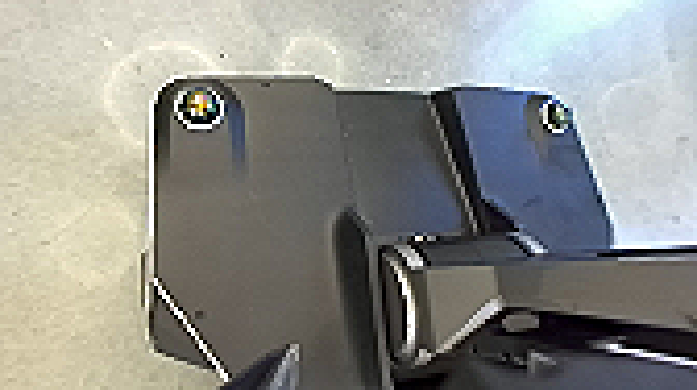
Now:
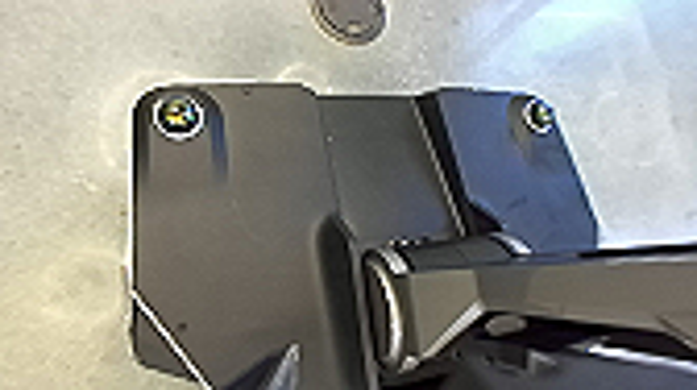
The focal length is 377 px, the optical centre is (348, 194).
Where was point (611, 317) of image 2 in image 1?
[636, 316]
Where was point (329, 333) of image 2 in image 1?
[344, 326]
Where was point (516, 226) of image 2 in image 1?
[532, 226]
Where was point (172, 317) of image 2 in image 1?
[191, 305]
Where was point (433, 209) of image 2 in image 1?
[448, 207]
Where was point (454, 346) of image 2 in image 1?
[470, 342]
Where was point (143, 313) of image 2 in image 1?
[163, 300]
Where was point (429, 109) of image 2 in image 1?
[445, 108]
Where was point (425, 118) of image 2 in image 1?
[441, 117]
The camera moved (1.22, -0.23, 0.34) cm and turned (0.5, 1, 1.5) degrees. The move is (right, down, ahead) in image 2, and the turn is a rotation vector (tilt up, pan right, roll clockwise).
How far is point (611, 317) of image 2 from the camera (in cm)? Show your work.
Same point in image 1: (636, 316)
Lens distortion: small
Without the rotation = (636, 316) rotated by (-0.5, -1, -1.5) degrees = (630, 311)
Shift in x = 630 - 611 = 19 px
Pixels from centre = 630 - 348 = 282 px
Depth = (focal length × move right - pixels from centre × move ahead) / shift = (377 × 1.22 - 282 × 0.34) / 19 = (459.94 - 95.88) / 19 = 364.06 / 19 = 19.2 cm
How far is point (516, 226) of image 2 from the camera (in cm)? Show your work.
Same point in image 1: (532, 226)
Lens distortion: small
Without the rotation = (532, 226) rotated by (-0.5, -1, -1.5) degrees = (525, 224)
Shift in x = 525 - 516 = 9 px, too small to triangulate
Estimated depth ≈ 54.3 cm
